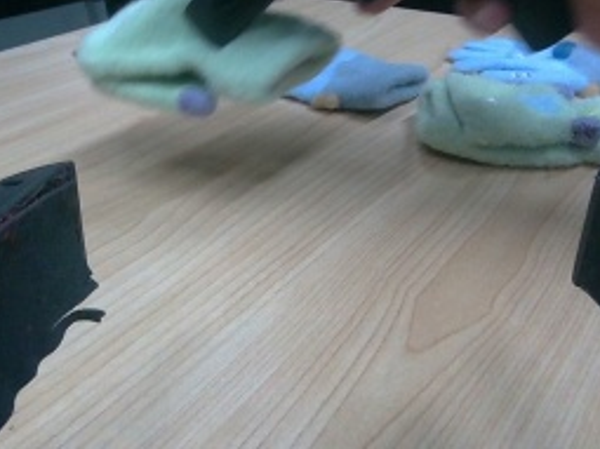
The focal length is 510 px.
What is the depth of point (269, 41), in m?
0.217
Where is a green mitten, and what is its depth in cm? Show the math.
Location: (149, 59)
Edges: (101, 25), (297, 84)
Size in pixels = √((297 − 101)² + (84 − 25)²) = 205 px
True size ≈ 9.8 cm
Distance = focal length × true size ÷ size in pixels = 510 × 9.8 ÷ 205 = 24.4 cm
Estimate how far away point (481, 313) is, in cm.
17.1
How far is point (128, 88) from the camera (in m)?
0.232
